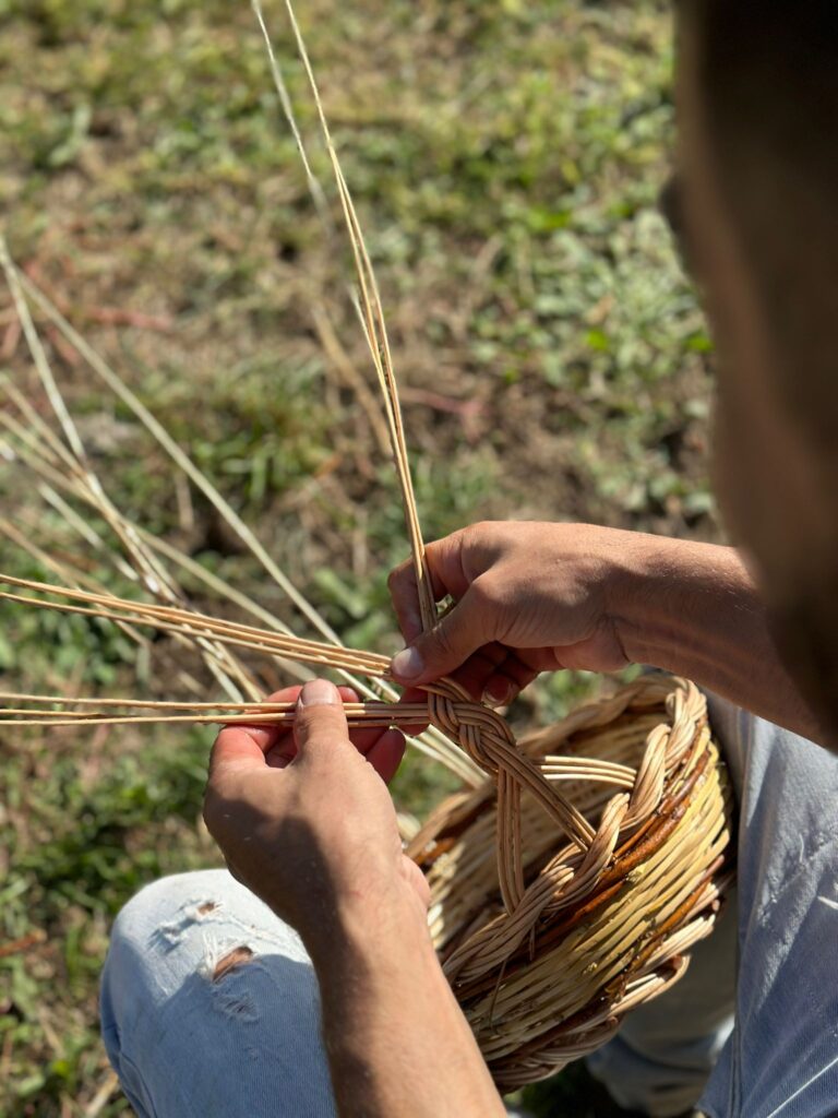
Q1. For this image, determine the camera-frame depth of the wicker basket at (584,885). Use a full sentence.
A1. The distance from the camera to the wicker basket at (584,885) comes out to 100 cm.

